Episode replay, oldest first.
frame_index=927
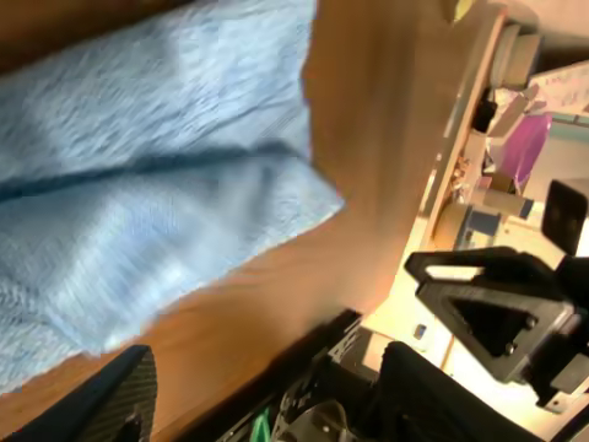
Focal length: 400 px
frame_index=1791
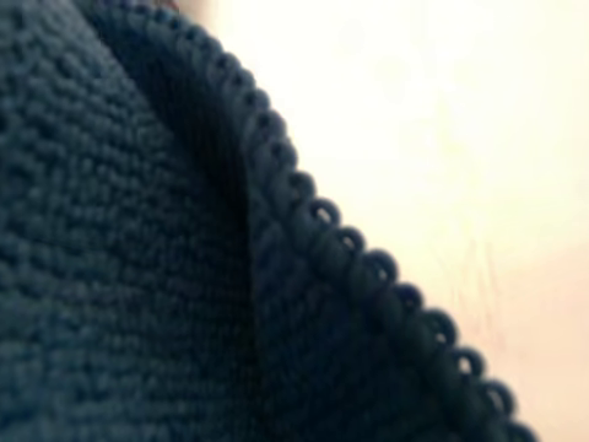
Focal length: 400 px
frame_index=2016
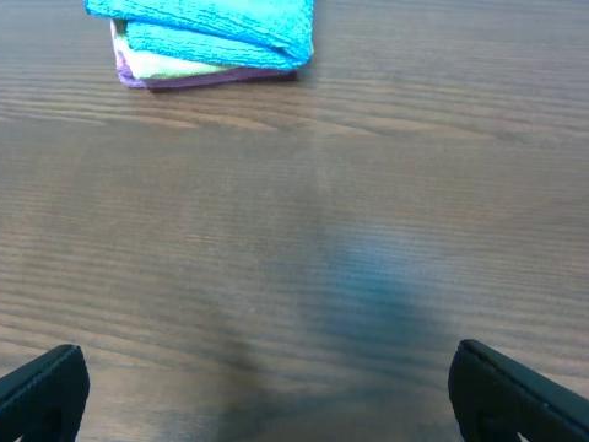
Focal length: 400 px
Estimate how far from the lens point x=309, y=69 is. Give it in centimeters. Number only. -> 34.6
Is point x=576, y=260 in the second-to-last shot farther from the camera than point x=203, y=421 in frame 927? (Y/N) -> Y.
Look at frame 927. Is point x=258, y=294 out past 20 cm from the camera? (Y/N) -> Y.
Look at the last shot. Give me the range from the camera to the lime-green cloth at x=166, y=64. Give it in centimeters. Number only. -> 28.8
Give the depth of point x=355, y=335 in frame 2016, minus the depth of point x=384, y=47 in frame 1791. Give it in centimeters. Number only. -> -8.5
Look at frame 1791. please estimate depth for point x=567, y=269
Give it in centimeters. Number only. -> 42.2
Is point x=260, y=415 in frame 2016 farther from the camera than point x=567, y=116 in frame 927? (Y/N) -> N.
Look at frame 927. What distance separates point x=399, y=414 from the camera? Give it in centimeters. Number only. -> 8.5
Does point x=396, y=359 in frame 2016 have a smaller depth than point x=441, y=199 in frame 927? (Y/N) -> Y.
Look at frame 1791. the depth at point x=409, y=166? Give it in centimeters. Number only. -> 36.7
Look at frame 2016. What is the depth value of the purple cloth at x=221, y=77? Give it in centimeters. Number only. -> 32.3
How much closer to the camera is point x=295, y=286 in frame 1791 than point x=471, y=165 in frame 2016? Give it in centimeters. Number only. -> 20.7
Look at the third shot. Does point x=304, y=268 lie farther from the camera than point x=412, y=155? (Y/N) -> N.
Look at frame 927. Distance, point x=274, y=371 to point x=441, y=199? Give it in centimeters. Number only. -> 98.4
